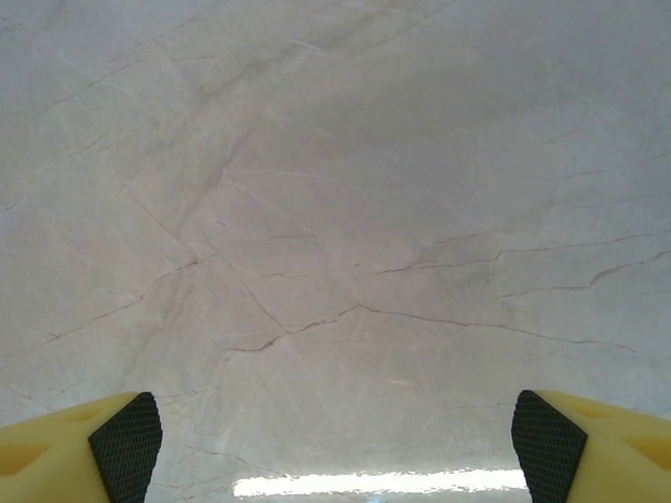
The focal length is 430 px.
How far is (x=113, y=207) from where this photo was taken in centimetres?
21.8

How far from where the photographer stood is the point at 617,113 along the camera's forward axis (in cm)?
15.9

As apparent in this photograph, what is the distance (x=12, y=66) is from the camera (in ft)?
0.782

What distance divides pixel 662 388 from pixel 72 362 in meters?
0.269

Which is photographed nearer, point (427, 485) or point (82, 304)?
point (427, 485)

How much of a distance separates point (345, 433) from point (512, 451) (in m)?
0.068

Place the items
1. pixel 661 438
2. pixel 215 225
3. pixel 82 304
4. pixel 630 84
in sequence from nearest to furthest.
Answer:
pixel 661 438 → pixel 630 84 → pixel 215 225 → pixel 82 304

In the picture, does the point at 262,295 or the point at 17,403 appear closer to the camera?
the point at 262,295

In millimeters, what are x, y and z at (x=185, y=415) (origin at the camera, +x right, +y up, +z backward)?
(-73, -80, -205)

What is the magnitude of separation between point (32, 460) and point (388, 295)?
133mm

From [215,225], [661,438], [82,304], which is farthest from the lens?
[82,304]

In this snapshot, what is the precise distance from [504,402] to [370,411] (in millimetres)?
54

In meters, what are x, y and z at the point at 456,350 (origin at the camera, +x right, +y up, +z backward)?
(0.049, -0.040, -0.172)

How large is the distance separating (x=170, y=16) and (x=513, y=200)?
18.7 cm

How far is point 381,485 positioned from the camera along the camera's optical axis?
17.9cm

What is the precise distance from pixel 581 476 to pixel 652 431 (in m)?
0.014

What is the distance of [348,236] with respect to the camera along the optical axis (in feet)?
0.607

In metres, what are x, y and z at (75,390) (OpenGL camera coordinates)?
(-0.139, -0.074, -0.223)

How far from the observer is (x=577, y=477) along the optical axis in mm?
70

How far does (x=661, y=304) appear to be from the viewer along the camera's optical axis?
154 mm

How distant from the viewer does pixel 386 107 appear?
7.16 inches

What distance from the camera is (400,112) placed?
0.591 ft

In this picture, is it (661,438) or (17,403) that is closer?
(661,438)
